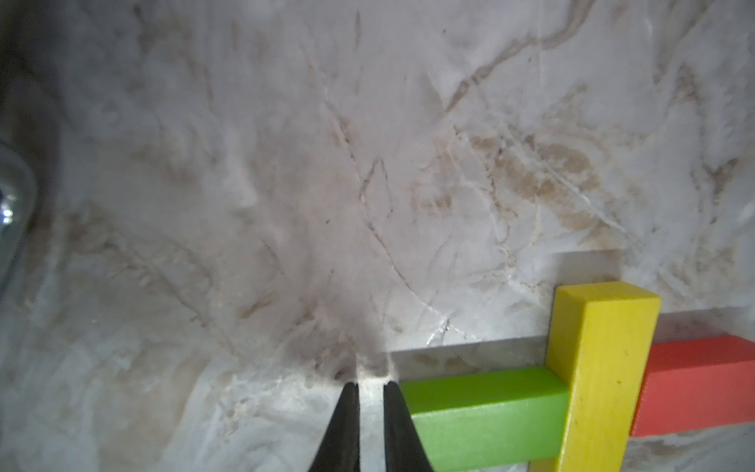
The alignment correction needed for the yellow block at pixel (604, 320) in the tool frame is 7.8 cm to the right and 2.6 cm up.
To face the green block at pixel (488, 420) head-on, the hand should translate 4.1 cm to the right and 0.6 cm down.
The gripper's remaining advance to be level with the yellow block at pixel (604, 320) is 0.7 cm.
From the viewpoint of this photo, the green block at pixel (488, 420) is 9.3 cm away.
